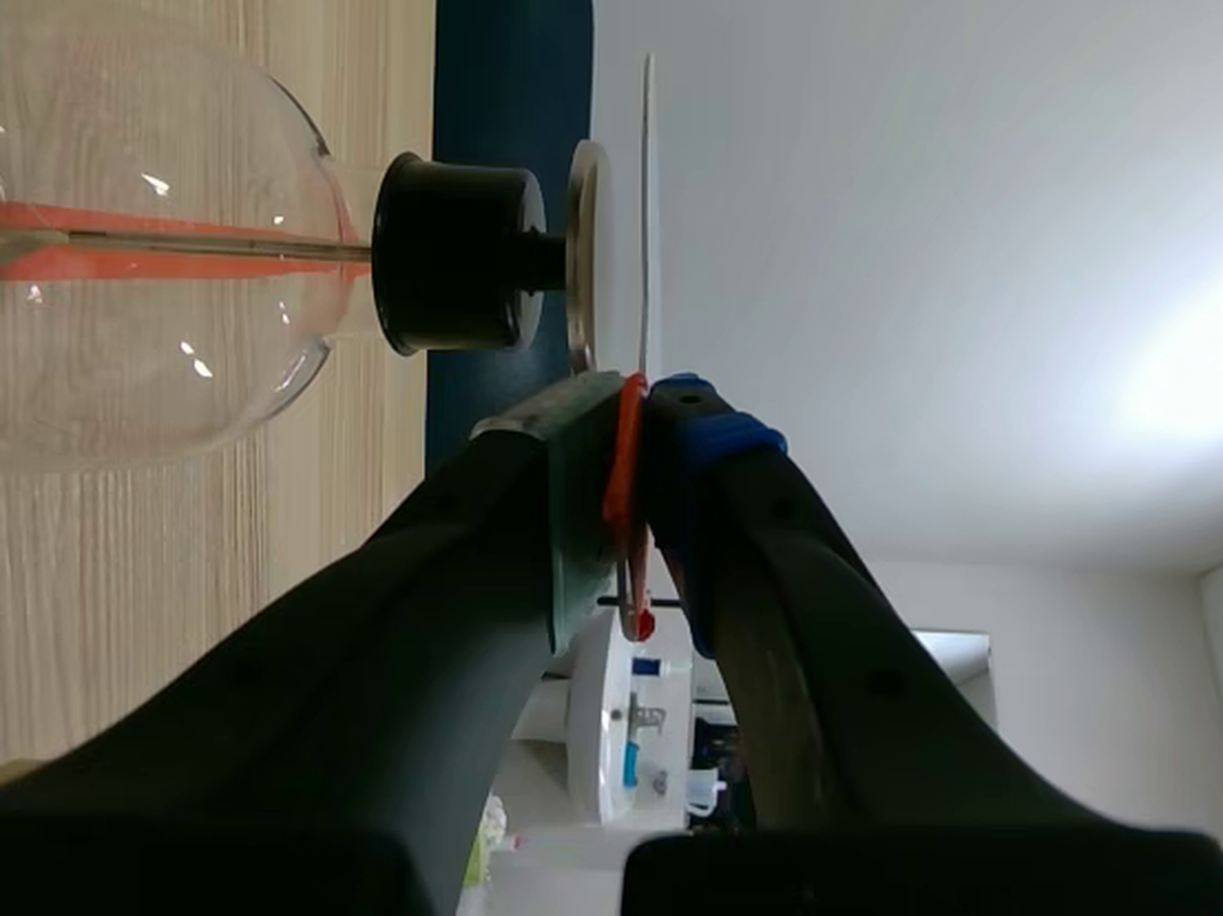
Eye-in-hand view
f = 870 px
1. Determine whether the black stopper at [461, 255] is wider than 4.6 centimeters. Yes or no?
no
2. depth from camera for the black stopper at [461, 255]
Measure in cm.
15.6 centimeters from the camera.
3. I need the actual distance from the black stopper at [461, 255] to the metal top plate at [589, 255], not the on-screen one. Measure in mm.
Best guess: 24 millimeters.
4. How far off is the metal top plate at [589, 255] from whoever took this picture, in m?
It's about 0.151 meters away.
